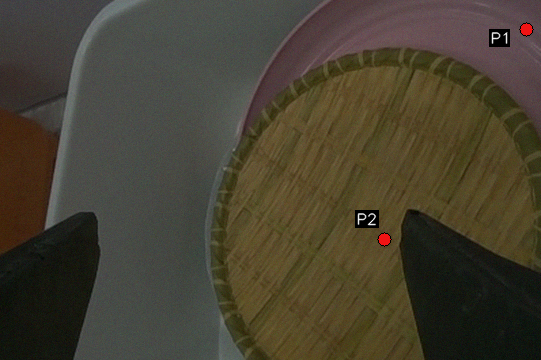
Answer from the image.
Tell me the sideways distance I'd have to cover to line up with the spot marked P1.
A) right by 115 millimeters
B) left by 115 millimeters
A
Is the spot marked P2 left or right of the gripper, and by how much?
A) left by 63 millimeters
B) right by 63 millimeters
B
